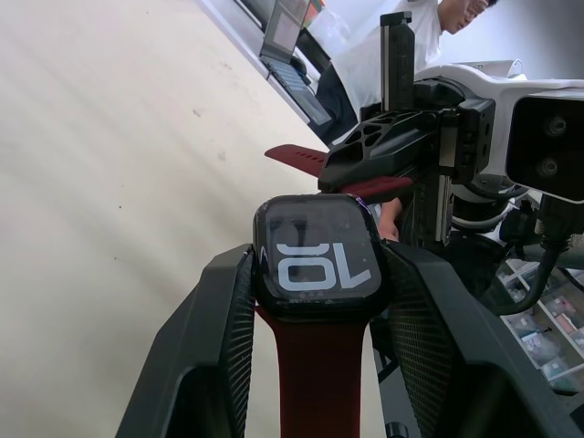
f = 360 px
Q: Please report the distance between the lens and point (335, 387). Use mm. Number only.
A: 88
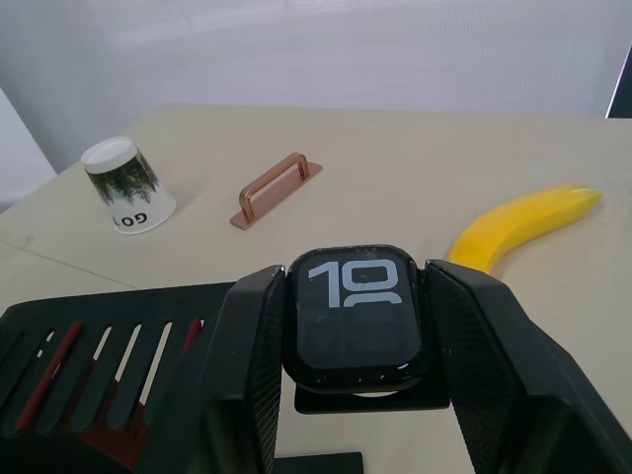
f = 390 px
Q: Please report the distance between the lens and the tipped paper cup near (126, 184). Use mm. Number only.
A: 428
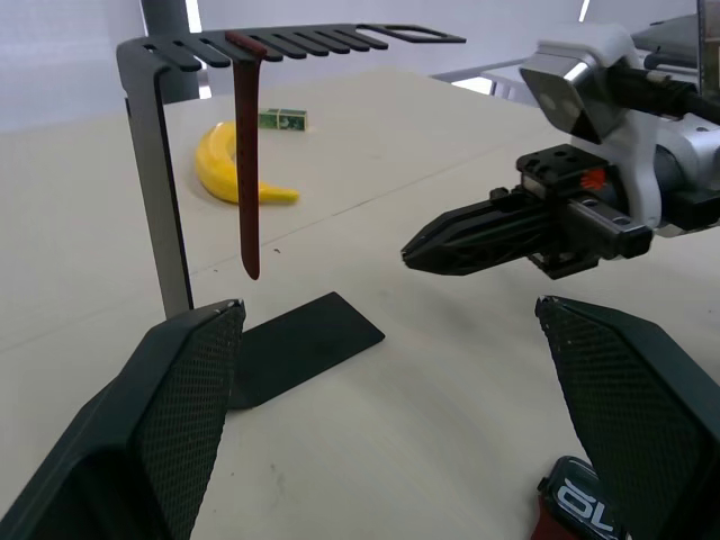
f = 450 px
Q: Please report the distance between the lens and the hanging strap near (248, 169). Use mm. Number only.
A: 179
